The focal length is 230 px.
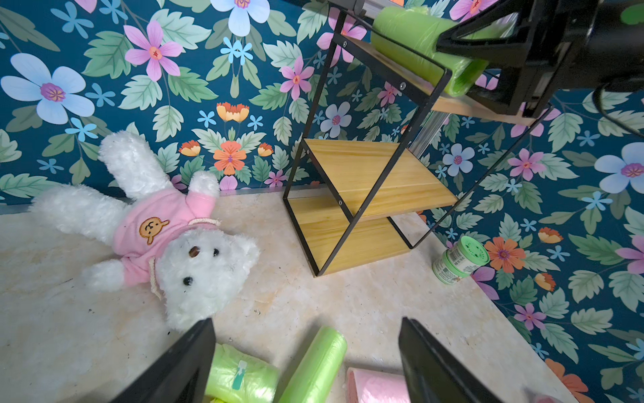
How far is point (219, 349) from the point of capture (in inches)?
11.48

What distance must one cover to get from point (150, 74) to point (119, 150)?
12.3 cm

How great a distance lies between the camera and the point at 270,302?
396 millimetres

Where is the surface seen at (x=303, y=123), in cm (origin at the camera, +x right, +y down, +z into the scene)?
(-1.8, -17.9, 53.7)

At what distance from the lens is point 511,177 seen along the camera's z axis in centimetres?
58.1

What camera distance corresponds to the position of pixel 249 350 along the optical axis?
33.9 centimetres

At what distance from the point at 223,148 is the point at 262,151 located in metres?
0.09

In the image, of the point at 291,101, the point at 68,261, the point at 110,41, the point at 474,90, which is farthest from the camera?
the point at 291,101

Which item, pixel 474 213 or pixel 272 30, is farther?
pixel 474 213

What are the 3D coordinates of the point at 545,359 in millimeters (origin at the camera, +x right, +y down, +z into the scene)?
(575, 358, 551)

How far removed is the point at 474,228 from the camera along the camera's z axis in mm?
664

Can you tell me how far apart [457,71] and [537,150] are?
508mm

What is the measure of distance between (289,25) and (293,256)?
403 mm

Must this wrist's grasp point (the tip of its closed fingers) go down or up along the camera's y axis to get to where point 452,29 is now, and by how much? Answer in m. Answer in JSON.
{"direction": "up", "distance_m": 0.195}

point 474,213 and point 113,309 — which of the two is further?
point 474,213

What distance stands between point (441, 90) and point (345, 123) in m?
0.39

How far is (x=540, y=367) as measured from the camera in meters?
0.49

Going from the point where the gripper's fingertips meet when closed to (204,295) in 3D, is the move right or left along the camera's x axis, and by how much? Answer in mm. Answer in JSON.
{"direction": "left", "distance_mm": 143}

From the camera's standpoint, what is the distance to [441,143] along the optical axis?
2.364 feet

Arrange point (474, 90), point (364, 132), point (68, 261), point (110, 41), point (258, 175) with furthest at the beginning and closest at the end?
point (364, 132), point (258, 175), point (68, 261), point (110, 41), point (474, 90)

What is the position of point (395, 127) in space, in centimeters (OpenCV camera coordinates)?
(25.4, -21.3, 67.9)

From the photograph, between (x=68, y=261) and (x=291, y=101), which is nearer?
(x=68, y=261)

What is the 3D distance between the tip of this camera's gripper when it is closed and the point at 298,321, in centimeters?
32.6

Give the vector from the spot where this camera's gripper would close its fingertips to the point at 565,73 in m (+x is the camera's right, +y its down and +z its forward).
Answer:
(0.194, -0.143, 0.077)

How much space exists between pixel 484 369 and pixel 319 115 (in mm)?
605

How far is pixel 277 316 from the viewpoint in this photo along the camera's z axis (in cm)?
38.4

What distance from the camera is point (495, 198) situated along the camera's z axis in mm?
614
